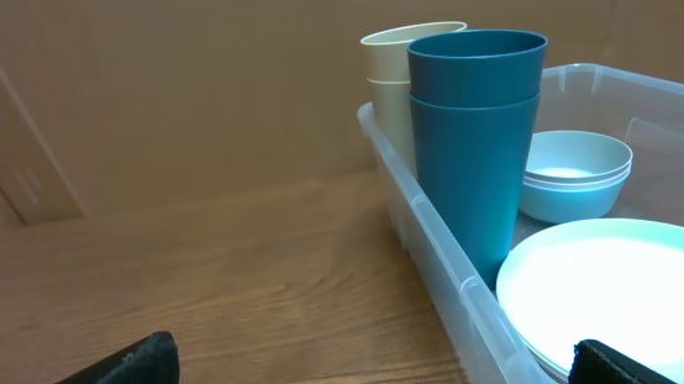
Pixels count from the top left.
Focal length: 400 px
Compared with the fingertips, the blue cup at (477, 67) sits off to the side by 0.057 m to the right.
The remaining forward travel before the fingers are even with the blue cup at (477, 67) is 0.171 m.
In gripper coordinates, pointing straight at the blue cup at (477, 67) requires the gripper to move up.
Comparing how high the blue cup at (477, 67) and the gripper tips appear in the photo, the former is higher.
